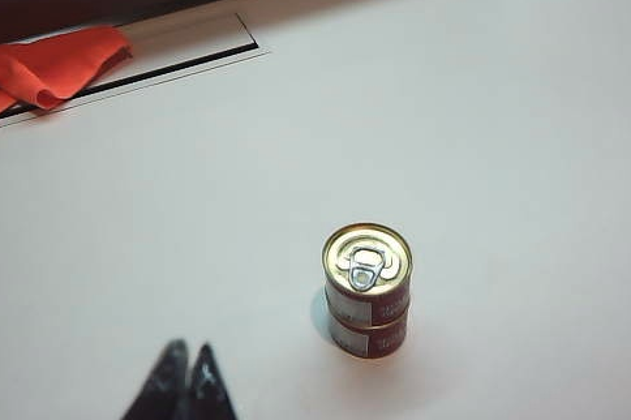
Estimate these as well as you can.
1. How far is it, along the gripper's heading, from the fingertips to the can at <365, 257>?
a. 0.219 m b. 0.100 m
a.
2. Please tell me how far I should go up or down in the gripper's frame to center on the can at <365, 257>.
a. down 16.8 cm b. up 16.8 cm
a.
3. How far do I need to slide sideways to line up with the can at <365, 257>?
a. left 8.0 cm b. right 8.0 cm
b.
